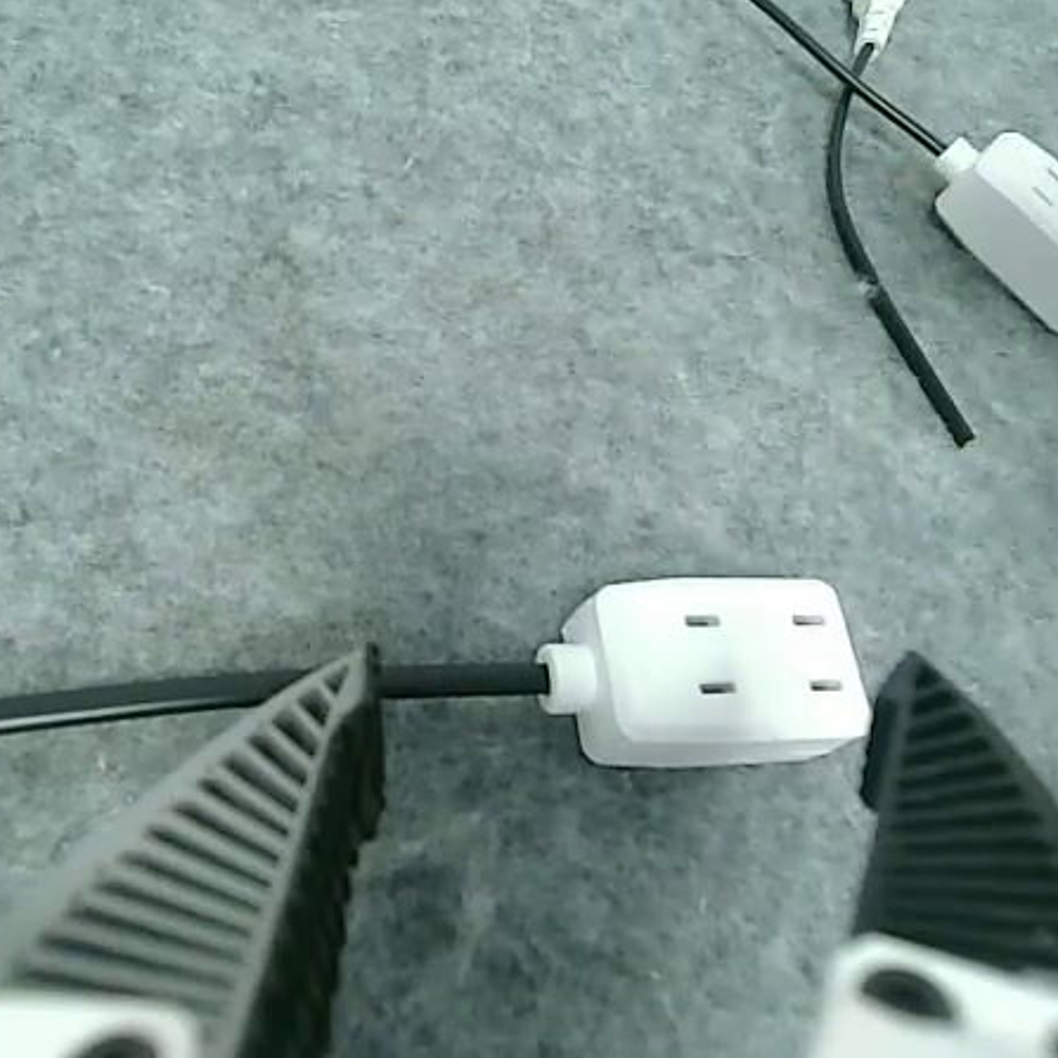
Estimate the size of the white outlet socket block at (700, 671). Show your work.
True size ≈ 5.5 cm
Edge pixels: (553, 679), (856, 664)
Apparent size = sqrt((856 - 553)^2 + (679 - 664)^2) = 303 px
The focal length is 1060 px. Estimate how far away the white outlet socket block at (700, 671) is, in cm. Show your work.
Depth = focal length * true size / apparent size = 1060 * 5.5 / 303 = 19.2 cm
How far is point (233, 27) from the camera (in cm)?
24.2
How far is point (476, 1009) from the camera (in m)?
0.16
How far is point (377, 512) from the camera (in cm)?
19.4
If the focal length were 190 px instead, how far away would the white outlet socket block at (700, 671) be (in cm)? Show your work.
Depth = focal length * true size / apparent size = 190 * 5.5 / 303 = 3.4 cm
